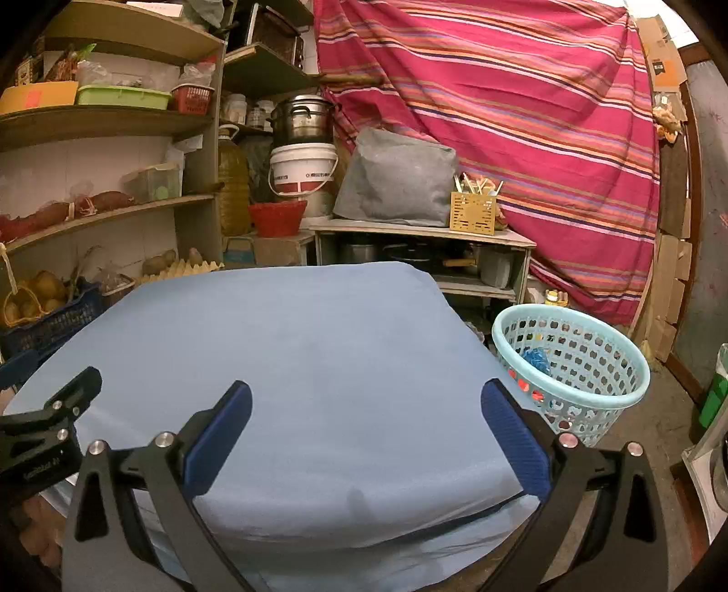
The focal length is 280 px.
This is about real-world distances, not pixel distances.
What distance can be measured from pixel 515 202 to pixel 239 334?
1.17 m

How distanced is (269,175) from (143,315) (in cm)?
92.7

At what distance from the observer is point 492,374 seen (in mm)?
273

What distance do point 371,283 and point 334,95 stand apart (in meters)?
1.16

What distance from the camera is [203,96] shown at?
0.65 metres

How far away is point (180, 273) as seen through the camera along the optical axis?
83.4cm

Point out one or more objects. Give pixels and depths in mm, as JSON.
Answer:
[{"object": "basket", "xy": [573, 369], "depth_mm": 381}, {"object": "white bucket", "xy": [303, 169], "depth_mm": 1047}, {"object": "red striped cloth", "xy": [501, 105], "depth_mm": 916}, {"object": "crumpled blue scrap", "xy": [537, 358], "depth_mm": 396}, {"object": "steel pot", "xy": [303, 119], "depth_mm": 968}]

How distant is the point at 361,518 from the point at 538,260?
1.34 metres

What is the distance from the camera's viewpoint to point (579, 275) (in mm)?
1070

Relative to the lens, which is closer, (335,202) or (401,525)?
(401,525)

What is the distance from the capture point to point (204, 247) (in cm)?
93.6

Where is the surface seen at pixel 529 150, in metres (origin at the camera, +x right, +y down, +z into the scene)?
(0.720, -0.651, 0.949)

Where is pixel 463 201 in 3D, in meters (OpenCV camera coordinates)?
(0.319, -0.314, 0.831)

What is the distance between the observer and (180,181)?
74.8 centimetres

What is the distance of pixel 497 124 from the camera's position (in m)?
0.95

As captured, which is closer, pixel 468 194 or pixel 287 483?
pixel 287 483

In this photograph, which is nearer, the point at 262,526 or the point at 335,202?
the point at 262,526

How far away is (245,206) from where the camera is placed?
108.0 cm
